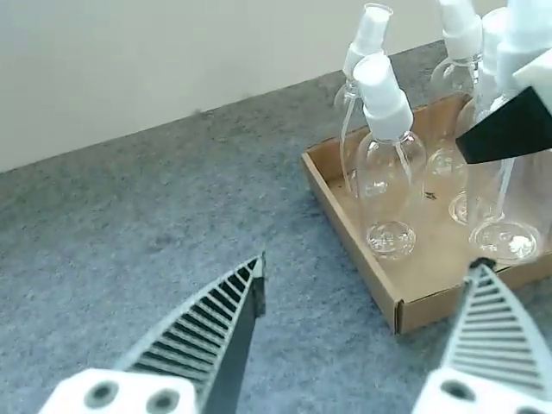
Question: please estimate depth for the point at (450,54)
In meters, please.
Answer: 0.244 meters or so.

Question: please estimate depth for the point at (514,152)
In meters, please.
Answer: 0.155 meters or so.

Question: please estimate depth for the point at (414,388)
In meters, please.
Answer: 0.216 meters or so.

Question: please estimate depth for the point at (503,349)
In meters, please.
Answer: 0.081 meters or so.

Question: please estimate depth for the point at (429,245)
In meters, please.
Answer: 0.276 meters or so.

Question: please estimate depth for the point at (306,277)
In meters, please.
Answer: 0.280 meters or so.

